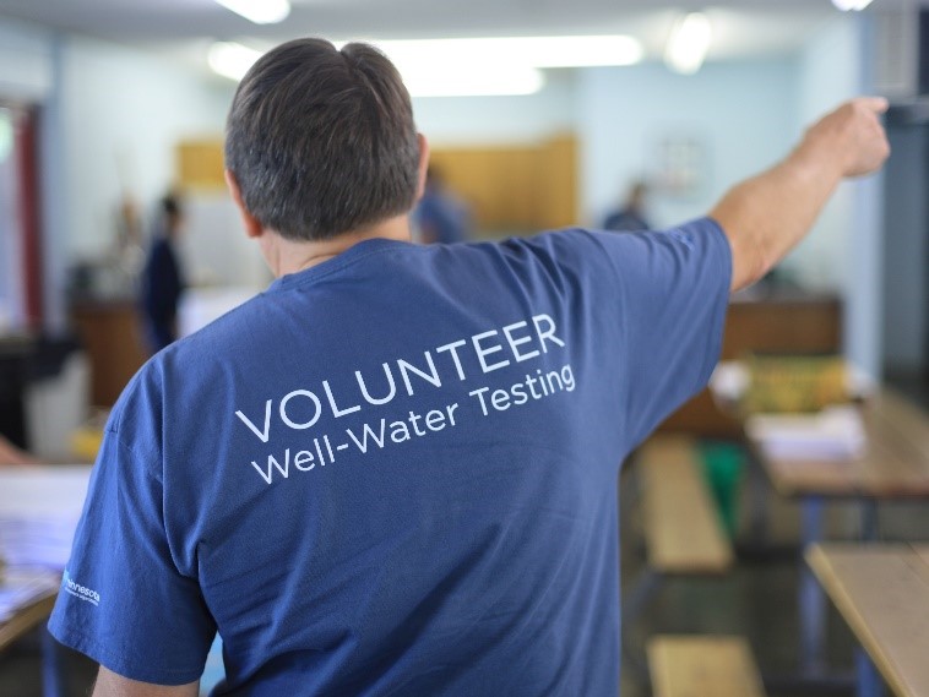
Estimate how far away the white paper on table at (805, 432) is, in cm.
325.2
